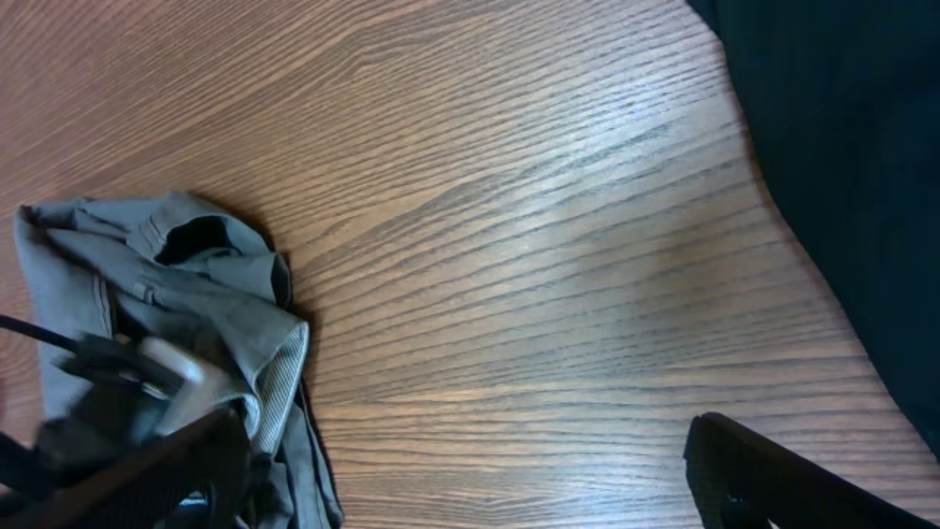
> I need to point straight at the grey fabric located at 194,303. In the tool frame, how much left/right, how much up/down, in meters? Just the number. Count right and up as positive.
[-0.181, -0.084]
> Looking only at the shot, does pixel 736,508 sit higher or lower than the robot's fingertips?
lower
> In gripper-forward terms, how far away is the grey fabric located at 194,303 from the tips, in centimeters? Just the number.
20.2
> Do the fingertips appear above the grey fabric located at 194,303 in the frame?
no
